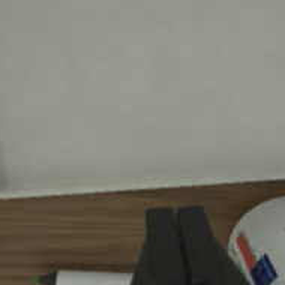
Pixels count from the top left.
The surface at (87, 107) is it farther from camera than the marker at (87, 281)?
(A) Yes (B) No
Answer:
B
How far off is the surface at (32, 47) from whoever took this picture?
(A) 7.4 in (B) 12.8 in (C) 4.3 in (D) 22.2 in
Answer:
A
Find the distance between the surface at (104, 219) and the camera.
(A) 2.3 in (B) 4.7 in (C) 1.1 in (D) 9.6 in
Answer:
D
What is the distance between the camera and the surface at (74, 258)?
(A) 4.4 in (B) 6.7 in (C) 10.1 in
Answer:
C
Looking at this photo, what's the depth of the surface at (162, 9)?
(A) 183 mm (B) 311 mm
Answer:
A
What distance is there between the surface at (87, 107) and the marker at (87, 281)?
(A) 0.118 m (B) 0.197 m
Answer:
A
